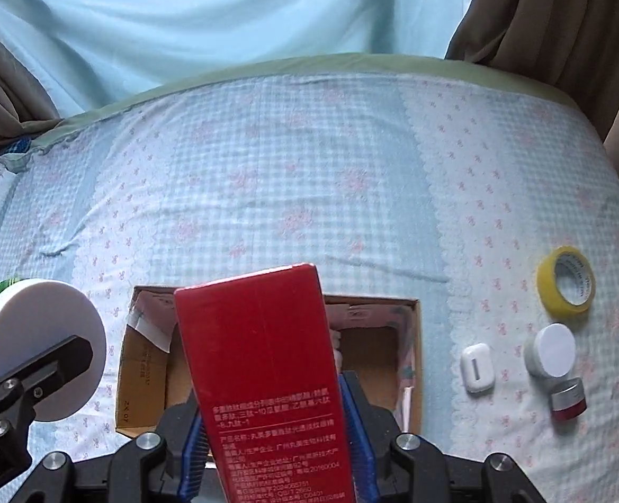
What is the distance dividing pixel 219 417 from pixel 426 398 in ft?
1.111

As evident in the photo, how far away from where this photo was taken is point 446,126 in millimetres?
497

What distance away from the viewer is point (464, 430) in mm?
320

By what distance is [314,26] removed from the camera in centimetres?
72.6

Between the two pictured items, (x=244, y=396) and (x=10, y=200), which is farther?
(x=10, y=200)

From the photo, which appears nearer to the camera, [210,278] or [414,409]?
[414,409]

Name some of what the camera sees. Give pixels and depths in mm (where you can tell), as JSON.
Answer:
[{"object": "tall red carton", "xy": [270, 401], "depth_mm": 80}, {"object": "white earbud case", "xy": [476, 370], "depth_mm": 335}, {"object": "yellow tape roll", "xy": [566, 282]}, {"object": "blue checked bedspread", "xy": [275, 189], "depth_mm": 476}, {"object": "white-lidded jar", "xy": [550, 351], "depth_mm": 307}, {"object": "small red jar", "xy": [567, 400]}]

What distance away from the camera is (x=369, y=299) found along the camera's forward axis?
0.998ft

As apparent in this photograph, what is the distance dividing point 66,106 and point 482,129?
1.272 metres

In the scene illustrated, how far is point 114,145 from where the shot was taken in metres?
0.577

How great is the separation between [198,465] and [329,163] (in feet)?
1.517

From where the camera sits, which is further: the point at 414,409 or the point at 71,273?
the point at 71,273

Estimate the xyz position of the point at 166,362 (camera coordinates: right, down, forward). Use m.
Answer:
(-0.183, 0.140, 0.370)

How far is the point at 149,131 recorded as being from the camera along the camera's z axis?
57.6 cm

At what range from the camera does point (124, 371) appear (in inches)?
11.61

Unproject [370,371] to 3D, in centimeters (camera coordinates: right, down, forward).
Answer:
(7.4, 14.0, 35.9)

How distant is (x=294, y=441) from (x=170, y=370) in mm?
362

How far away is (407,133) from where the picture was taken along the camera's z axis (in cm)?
49.8
